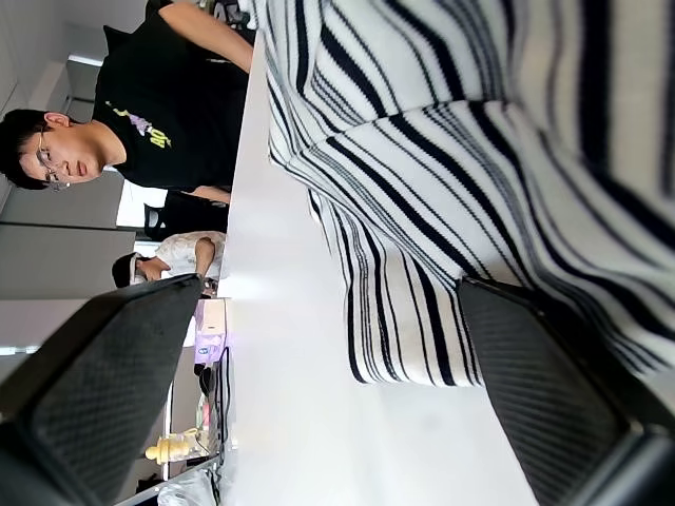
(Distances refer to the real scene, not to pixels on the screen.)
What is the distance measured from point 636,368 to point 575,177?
0.145ft

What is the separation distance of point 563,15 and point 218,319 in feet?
2.368

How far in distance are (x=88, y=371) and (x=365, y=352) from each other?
0.304 ft

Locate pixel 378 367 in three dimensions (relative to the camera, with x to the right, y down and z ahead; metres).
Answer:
(0.015, 0.038, 0.123)

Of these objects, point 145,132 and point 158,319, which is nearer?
point 158,319

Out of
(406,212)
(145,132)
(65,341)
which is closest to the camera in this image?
(65,341)

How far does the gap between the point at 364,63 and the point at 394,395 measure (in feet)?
0.396

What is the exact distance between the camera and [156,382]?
7.6 cm

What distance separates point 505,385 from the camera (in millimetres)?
72

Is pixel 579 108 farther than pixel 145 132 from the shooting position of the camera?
No

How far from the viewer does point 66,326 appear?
6.0cm

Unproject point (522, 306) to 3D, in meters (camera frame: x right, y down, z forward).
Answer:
(0.037, 0.007, 0.065)

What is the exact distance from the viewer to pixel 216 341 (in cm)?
70.0

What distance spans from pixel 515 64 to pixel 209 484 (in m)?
0.860

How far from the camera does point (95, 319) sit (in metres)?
0.061

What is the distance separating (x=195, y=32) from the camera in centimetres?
86.9

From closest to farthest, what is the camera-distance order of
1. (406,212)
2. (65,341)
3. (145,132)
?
(65,341) → (406,212) → (145,132)

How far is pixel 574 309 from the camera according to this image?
0.074 metres

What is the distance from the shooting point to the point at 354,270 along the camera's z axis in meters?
0.146

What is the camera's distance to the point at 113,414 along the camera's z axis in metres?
0.061

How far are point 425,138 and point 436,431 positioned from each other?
100 mm

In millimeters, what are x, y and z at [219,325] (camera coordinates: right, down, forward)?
(-258, 120, 696)
